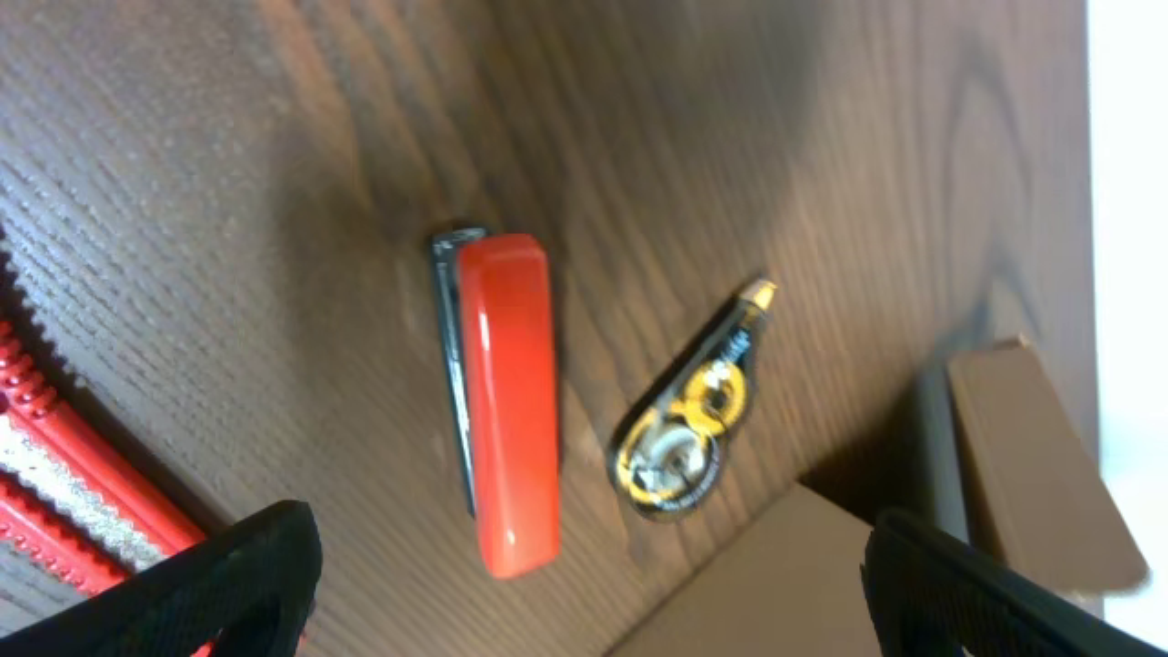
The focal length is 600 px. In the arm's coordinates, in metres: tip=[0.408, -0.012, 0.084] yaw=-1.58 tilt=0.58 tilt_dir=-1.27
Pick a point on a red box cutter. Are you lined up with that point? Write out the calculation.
Red box cutter: at (488, 267)
Going straight down, the gripper lands at: (414, 365)
Error right in the picture ≈ 0.009 m
Error up in the picture ≈ 0.034 m
Picture right, in the arm's axes = (cos(yaw), sin(yaw)) = (cos(-1.58), sin(-1.58)) = (-0.009, -1.000)
Picture up, in the arm's axes = (-sin(yaw), cos(yaw)) = (1.000, -0.009)
Move = error right · picture right + error up · picture up = 0.009 · (-0.009, -1.000) + 0.034 · (1.000, -0.009) = (0.034, -0.009) m
Goal = tip + move = (0.408, -0.012) + (0.034, -0.009) = (0.442, -0.021) m
Length of the move = √(0.034² + (-0.009)²) = 0.035 m
Lined up (within 0.02 m)? 0.035 ≥ 0.02, so no
